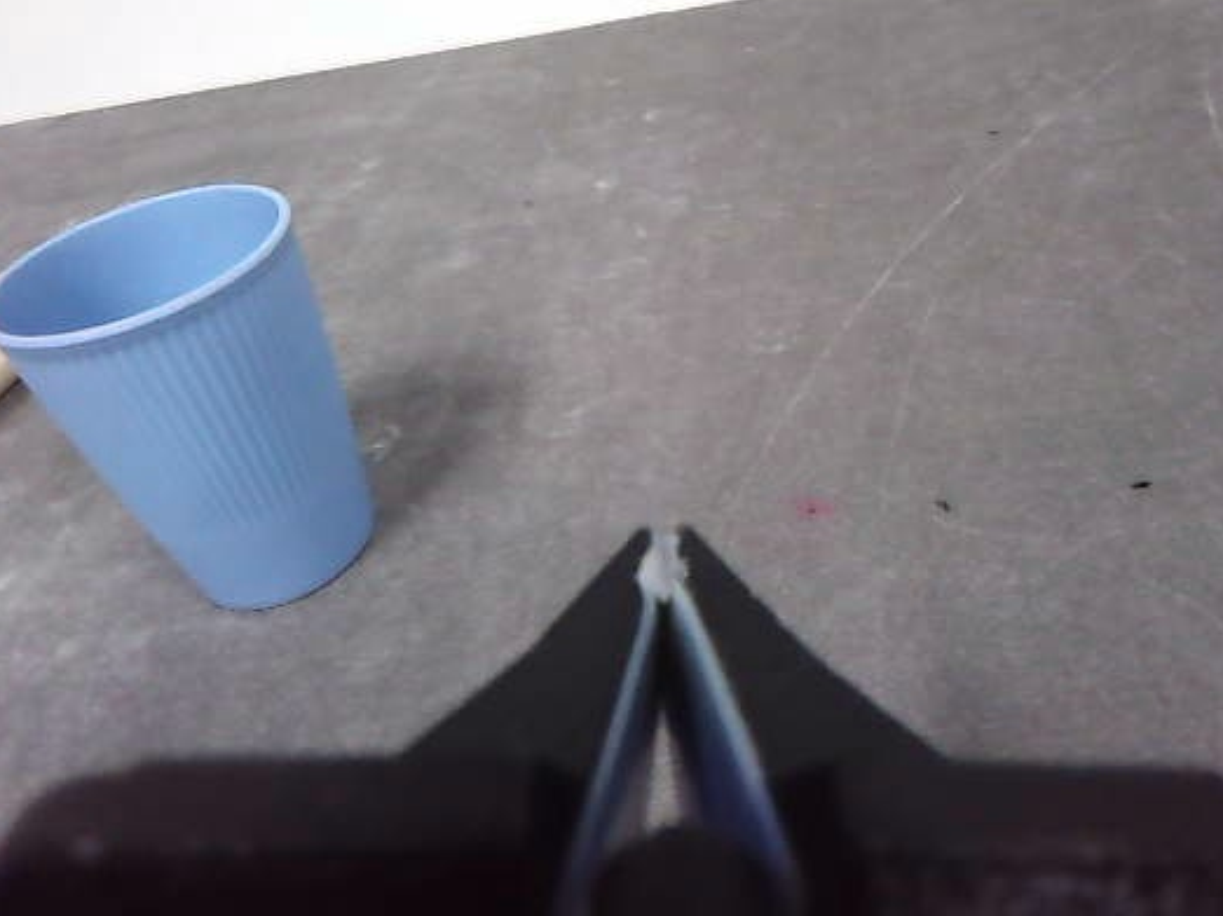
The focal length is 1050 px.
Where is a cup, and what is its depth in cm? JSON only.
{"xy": [188, 397], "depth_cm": 26.1}
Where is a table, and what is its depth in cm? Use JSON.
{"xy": [950, 261], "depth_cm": 39.5}
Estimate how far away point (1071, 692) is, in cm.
23.8
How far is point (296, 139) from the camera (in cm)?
66.2
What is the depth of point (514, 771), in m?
0.06
